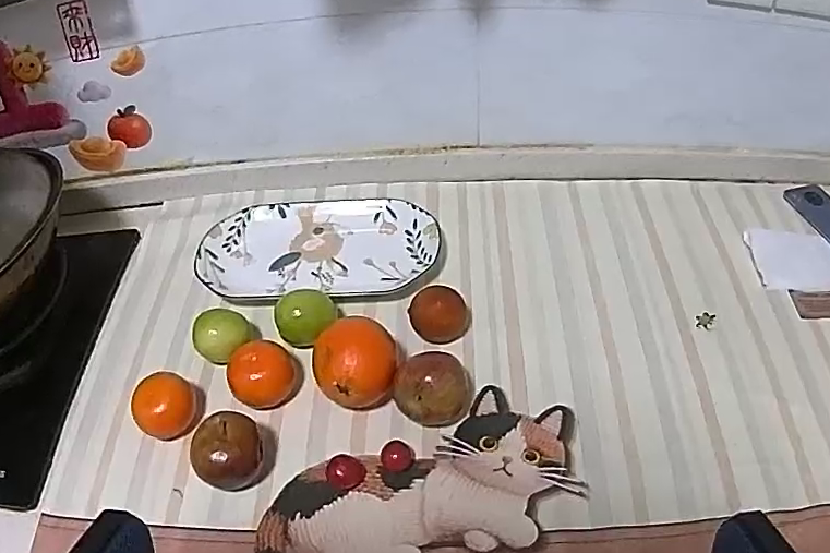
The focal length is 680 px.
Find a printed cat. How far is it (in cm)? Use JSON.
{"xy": [469, 495], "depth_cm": 55.2}
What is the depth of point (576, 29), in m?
0.705
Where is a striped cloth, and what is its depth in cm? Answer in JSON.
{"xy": [590, 284], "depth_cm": 71.5}
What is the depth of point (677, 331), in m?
0.666
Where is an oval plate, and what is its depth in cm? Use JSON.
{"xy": [341, 249], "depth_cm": 76.1}
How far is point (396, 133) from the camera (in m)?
0.814
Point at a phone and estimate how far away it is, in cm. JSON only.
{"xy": [815, 205], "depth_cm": 79.9}
